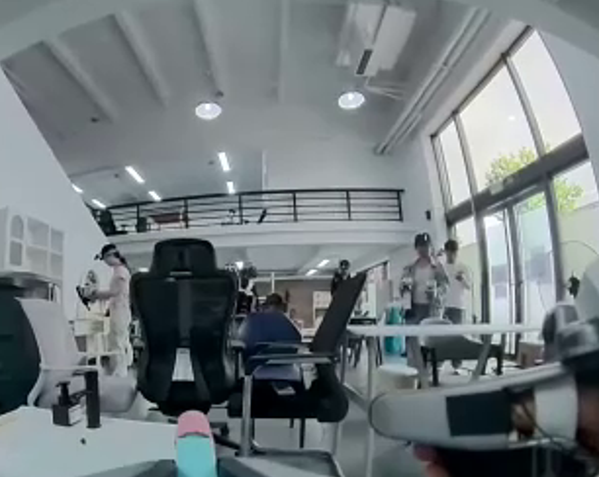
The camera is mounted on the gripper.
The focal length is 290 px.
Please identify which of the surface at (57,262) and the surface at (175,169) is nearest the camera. The surface at (57,262).
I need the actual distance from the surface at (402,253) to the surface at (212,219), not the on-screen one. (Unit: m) ~3.97 meters.
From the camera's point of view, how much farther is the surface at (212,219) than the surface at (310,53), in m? ~0.98 meters.
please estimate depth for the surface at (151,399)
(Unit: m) ~1.11 meters.
